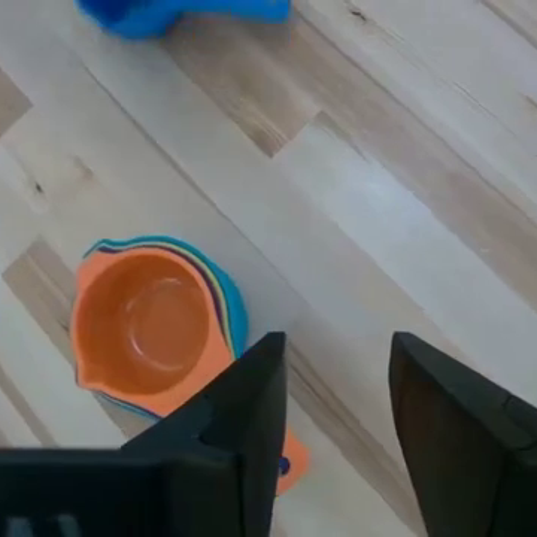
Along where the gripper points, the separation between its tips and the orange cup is fourteen centimetres.
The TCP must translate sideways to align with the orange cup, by nine centimetres to the left.
